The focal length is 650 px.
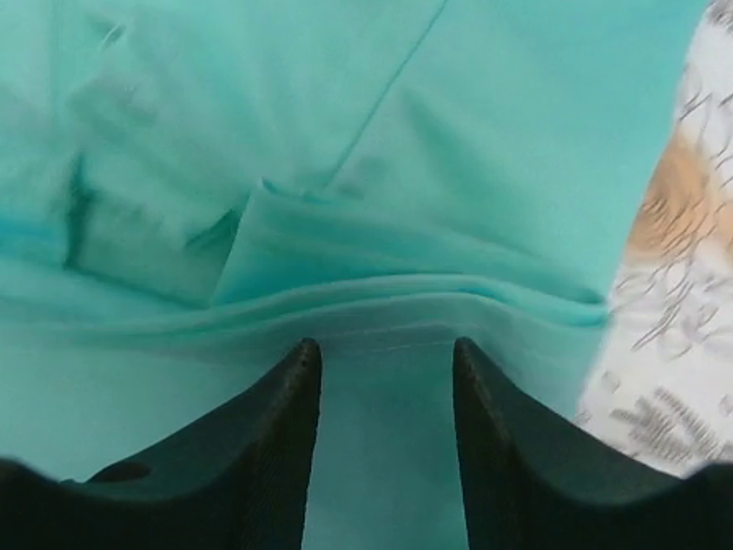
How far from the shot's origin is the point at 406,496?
0.564 feet

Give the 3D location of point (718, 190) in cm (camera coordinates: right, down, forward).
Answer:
(10.2, -2.4, 18.1)

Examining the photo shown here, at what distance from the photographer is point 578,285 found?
6.70 inches

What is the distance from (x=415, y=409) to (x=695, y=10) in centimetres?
13.5

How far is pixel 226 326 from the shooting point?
0.17m

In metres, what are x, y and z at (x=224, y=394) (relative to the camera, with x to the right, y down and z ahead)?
(-0.037, 0.031, 0.172)

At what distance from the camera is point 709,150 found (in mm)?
182

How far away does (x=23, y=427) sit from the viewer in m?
0.17

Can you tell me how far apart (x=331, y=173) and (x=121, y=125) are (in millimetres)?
56

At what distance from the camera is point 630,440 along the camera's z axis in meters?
0.18

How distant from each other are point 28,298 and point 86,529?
0.478ft

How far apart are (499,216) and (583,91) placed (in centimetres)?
4.2

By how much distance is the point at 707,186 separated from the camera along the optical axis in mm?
181

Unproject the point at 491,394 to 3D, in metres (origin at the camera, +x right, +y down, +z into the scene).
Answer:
(0.021, 0.020, 0.105)

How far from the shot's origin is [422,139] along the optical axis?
173 millimetres

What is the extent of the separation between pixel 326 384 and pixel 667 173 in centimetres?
11.3

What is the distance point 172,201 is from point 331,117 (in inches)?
1.87

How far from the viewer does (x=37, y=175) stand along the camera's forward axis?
168 mm
